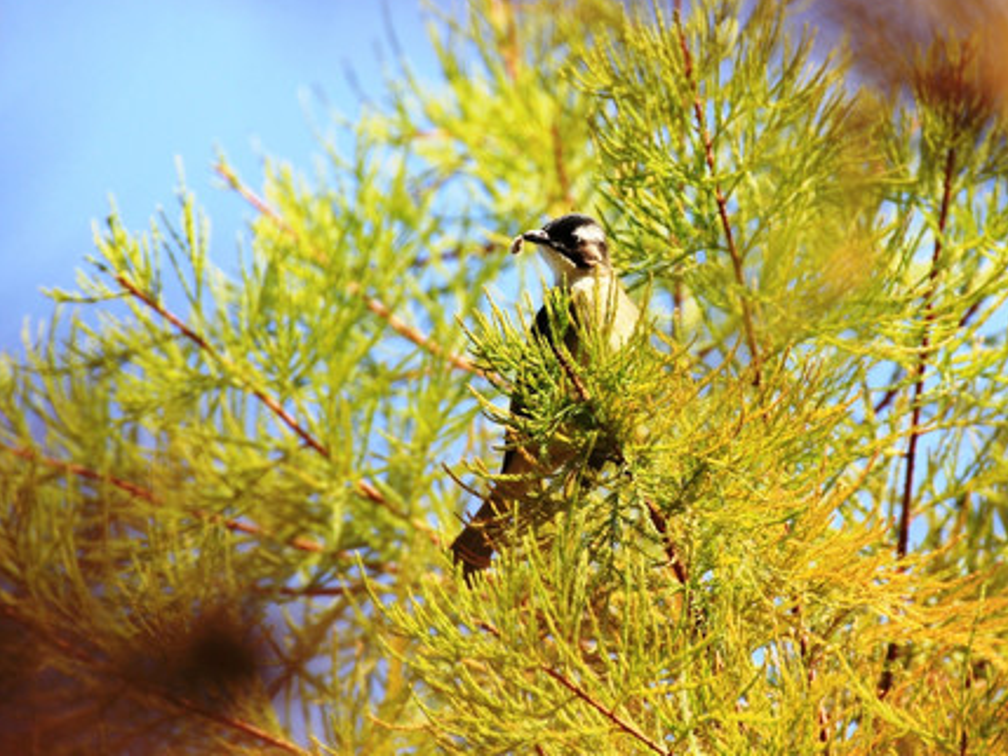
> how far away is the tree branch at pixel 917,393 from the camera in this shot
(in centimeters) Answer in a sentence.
Judging by eye, the tree branch at pixel 917,393 is 94.6 centimetres from the camera.
